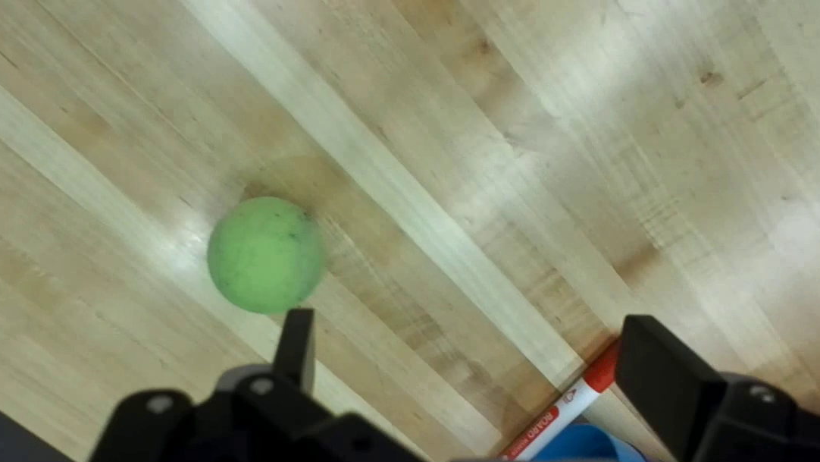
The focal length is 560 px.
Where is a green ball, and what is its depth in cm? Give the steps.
Location: (264, 255)
Edge pixels: (214, 229), (318, 281)
Size in the image = √((318 − 214)² + (281 − 229)²) = 116 px
True size ≈ 6.1 cm
Depth = focal length × true size ÷ size in the image = 560 × 6.1 ÷ 116 = 29.4 cm
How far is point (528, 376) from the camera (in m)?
0.39
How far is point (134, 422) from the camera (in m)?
0.10
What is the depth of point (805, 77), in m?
0.30
